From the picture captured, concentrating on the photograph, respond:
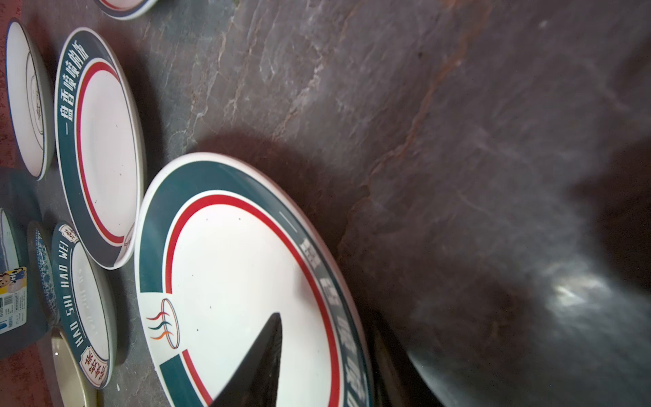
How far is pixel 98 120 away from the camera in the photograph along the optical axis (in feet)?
0.670

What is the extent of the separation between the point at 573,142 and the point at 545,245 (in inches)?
1.08

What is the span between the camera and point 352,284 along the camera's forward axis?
3.92 inches

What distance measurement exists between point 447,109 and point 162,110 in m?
0.179

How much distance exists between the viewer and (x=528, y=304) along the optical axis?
0.070 m

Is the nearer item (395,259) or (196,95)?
(395,259)

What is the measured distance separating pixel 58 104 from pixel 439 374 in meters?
0.355

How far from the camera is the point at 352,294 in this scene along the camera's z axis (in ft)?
0.328

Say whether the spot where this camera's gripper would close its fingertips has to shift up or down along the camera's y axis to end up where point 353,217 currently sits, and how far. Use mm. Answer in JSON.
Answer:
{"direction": "up", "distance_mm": 43}

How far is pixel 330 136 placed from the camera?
9.7 cm

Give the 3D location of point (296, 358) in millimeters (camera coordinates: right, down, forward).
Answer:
(-12, 73, 110)

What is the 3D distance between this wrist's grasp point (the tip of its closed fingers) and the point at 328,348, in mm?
11

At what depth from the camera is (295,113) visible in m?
0.105

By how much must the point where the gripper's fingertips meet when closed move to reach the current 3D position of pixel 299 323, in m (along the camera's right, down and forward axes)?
(-0.009, 0.004, 0.012)

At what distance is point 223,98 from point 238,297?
0.344ft

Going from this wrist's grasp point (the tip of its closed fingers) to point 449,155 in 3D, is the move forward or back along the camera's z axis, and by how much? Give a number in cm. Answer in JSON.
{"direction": "back", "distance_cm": 1.8}

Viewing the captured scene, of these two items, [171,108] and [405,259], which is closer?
[405,259]

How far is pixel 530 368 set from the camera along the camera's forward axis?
0.233 ft

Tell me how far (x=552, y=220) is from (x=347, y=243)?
0.214 feet

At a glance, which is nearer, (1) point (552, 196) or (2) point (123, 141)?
(1) point (552, 196)

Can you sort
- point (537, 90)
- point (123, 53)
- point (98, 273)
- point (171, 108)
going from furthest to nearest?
point (98, 273), point (123, 53), point (171, 108), point (537, 90)

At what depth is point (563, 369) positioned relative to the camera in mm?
67

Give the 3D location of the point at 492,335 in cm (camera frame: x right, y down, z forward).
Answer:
(5.6, 4.3, 7.5)

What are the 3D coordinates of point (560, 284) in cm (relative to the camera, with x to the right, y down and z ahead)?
(6.9, 2.3, 6.5)

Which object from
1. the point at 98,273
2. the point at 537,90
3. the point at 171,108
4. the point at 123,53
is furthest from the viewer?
the point at 98,273

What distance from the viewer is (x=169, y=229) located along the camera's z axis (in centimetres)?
14.3
